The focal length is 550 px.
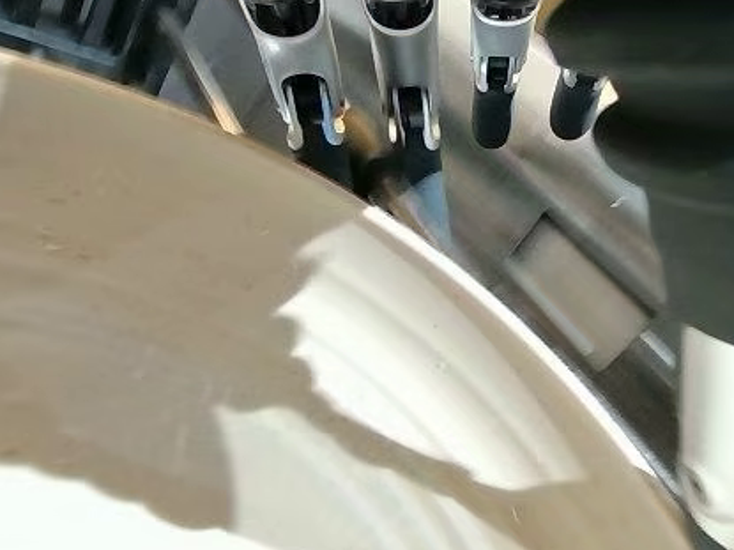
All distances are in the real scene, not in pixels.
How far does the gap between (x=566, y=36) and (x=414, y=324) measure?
69mm

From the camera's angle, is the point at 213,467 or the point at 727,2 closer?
the point at 727,2

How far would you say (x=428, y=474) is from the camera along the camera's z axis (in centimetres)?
12.5

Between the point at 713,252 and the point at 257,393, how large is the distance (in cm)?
9.4

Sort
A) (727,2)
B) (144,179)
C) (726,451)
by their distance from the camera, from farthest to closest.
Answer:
(144,179)
(726,451)
(727,2)

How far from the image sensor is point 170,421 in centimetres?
11.9

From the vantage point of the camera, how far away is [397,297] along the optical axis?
0.114 metres

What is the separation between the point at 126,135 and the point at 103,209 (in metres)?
0.014

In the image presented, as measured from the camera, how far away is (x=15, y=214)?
0.331ft

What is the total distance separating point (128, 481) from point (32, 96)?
0.071 m

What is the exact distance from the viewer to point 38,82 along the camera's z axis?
0.306 feet

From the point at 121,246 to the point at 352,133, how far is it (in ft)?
0.227

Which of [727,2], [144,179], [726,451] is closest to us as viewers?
[727,2]

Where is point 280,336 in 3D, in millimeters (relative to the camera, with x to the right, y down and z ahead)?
(-18, 13, 120)

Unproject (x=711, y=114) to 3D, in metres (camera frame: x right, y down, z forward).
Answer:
(0.033, -0.016, 0.050)

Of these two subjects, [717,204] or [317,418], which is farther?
[317,418]

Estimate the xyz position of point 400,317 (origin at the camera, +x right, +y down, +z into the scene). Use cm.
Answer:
(0.7, 0.9, 11.6)

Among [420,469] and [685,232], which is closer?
[685,232]

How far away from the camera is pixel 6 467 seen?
4.19 inches

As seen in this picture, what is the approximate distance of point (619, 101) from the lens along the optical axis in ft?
0.197

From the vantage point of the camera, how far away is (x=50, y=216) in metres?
0.103

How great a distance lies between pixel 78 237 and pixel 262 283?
32 millimetres

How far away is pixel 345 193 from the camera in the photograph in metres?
0.109
